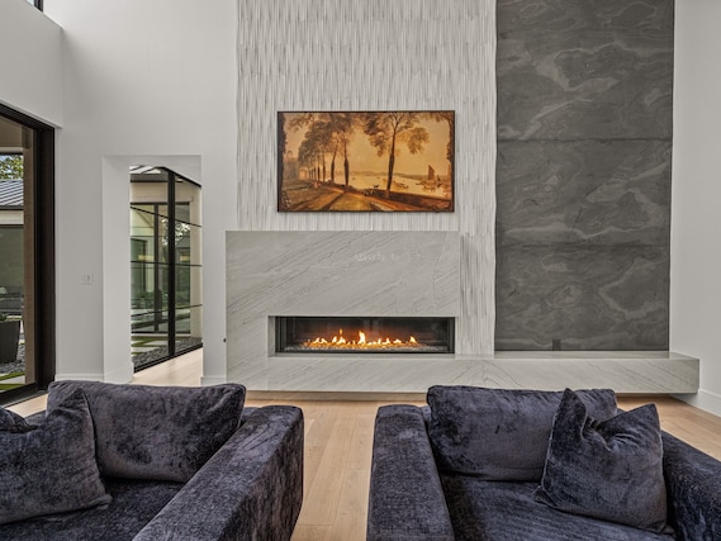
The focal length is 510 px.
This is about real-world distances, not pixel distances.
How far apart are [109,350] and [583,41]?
5.34m

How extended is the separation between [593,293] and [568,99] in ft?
5.93

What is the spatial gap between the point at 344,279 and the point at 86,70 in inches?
125

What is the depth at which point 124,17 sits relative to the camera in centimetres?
489

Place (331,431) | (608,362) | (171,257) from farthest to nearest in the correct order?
1. (171,257)
2. (608,362)
3. (331,431)

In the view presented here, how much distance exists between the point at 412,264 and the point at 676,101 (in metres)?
2.82

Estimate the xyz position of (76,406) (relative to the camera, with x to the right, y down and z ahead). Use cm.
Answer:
(-96, 46, 175)

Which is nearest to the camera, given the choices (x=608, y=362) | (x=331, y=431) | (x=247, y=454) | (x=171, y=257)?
(x=247, y=454)

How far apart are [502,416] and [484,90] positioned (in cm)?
351

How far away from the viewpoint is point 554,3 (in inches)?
184

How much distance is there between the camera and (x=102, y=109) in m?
4.90

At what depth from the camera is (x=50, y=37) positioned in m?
4.71

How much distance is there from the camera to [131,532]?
4.81 feet

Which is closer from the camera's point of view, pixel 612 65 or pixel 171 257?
pixel 612 65

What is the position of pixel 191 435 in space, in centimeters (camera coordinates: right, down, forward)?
(-60, 59, 184)

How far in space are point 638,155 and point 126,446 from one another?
15.5 ft

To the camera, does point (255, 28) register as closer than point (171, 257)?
Yes

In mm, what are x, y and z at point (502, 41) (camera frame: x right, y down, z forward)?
(1314, -2122, 4691)

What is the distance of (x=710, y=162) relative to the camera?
4091mm

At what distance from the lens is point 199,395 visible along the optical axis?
193cm

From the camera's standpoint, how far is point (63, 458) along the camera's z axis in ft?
5.29

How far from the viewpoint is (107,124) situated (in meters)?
4.90
